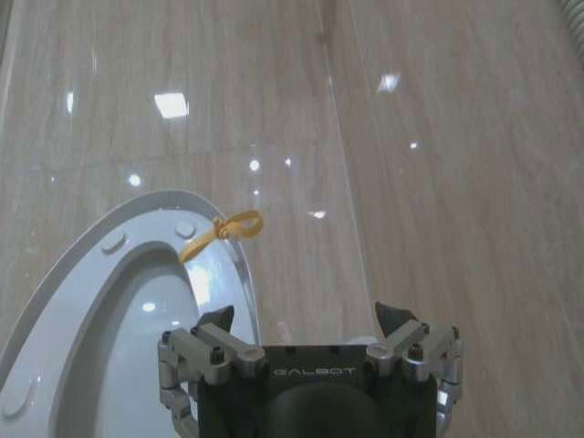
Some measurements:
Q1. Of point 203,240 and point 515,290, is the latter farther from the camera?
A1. no

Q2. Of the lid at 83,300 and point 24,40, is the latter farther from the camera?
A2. yes

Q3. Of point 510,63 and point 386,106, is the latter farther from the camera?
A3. yes

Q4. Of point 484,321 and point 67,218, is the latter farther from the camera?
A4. yes

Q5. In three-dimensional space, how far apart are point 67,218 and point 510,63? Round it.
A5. 0.90 m

